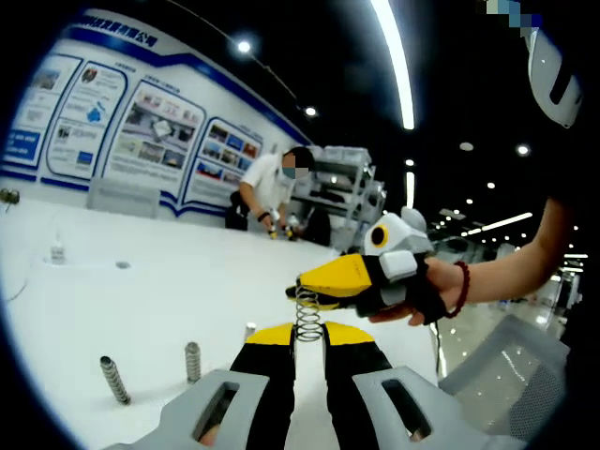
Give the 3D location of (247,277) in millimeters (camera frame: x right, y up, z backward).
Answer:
(-155, -133, -523)

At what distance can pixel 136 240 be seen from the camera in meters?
0.458

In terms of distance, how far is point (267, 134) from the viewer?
275.6cm

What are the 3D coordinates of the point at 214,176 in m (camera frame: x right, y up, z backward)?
(-1.119, 0.661, -2.237)

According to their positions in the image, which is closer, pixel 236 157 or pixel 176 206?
pixel 176 206

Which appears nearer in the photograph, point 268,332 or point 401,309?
point 268,332

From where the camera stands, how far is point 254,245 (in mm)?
1011

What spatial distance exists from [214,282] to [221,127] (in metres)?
2.304

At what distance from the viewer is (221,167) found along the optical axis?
228.7 centimetres

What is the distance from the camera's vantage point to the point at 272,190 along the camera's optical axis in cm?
152.3

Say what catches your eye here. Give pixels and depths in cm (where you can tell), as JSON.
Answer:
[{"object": "spring", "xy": [307, 320]}, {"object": "person", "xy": [272, 188], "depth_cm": 151.9}]

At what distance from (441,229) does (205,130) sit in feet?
21.496

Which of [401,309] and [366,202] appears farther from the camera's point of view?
[366,202]

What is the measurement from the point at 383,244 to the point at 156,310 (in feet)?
1.123

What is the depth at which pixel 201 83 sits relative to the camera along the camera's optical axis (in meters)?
1.590

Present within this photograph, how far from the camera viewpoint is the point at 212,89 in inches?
68.53

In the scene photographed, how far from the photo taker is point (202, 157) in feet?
6.621

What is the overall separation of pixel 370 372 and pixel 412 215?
0.697ft
